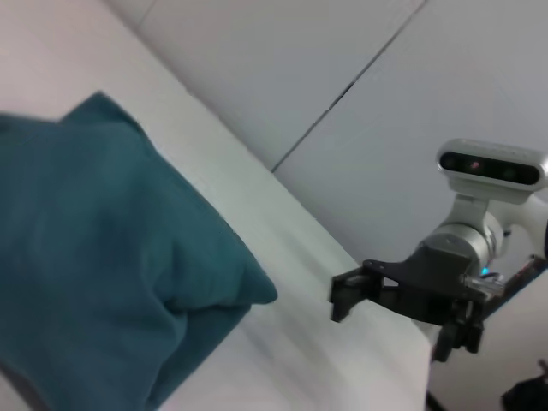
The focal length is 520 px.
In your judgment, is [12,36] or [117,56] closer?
[12,36]

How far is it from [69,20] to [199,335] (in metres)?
0.572

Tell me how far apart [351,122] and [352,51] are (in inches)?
4.62

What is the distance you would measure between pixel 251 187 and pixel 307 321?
0.910 feet

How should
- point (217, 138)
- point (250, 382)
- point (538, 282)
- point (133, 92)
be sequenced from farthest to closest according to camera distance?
point (538, 282) > point (217, 138) > point (133, 92) > point (250, 382)

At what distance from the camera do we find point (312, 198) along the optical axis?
0.929 m

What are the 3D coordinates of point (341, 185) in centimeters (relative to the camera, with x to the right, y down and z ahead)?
(12.8, -4.2, 91.3)

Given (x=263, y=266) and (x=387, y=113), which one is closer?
(x=263, y=266)

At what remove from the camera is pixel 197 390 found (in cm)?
31.9

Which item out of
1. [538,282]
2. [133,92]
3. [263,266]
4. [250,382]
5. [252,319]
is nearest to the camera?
[250,382]

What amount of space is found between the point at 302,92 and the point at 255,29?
0.142 m

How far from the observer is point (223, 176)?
694 millimetres

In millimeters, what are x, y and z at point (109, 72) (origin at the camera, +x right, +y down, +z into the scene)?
(-209, -180, 692)

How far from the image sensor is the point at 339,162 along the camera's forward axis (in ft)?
2.988

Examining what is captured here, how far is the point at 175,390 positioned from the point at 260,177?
1.809 feet

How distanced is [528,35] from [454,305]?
605 millimetres

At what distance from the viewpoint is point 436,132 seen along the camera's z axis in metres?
0.862

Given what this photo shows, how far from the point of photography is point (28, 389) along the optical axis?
0.237 metres

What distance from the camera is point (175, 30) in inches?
38.46

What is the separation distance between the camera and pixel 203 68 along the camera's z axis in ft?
3.172

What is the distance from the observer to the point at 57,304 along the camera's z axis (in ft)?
0.940

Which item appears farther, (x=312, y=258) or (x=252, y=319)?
(x=312, y=258)

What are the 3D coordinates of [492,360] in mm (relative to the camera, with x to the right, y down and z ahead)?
(954, 647, 2243)
